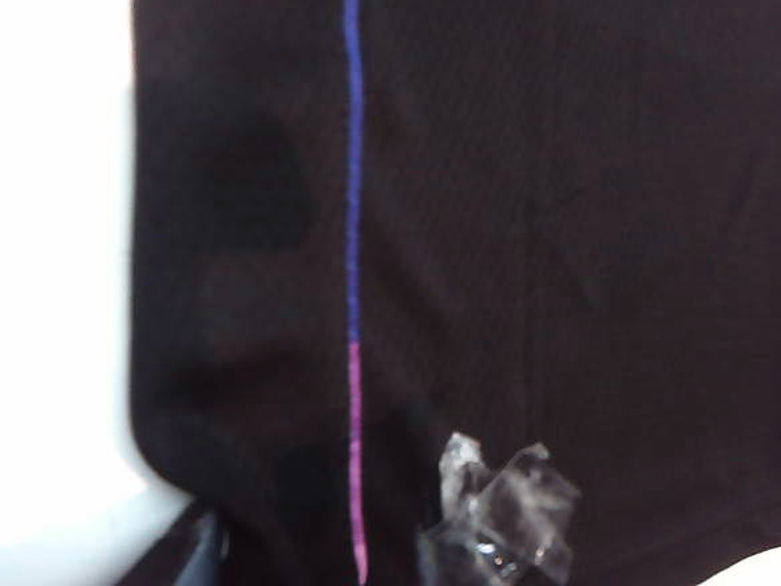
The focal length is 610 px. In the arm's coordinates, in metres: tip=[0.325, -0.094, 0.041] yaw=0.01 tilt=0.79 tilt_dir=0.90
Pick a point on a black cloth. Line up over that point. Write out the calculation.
Black cloth: at (575, 241)
Where the gripper would land: (274, 484)
Offset right in the picture ~ 0.080 m
Offset up in the picture ~ 0.050 m
Picture right, in the arm's axes = (cos(yaw), sin(yaw)) = (cos(0.01), sin(0.01)) = (1.000, 0.010)
Picture up, in the arm's axes = (-sin(yaw), cos(yaw)) = (-0.010, 1.000)
Move = offset right * picture right + offset up * picture up = 0.080 * (1.000, 0.010) + 0.050 * (-0.010, 1.000) = (0.080, 0.051) m
Goal = tip + move = (0.325, -0.094) + (0.080, 0.051) = (0.405, -0.043) m
Distance to move = sqrt(0.080**2 + 0.051**2) = 0.095 m
Lined up already (within 0.02 m)? 0.095 >= 0.02, so no
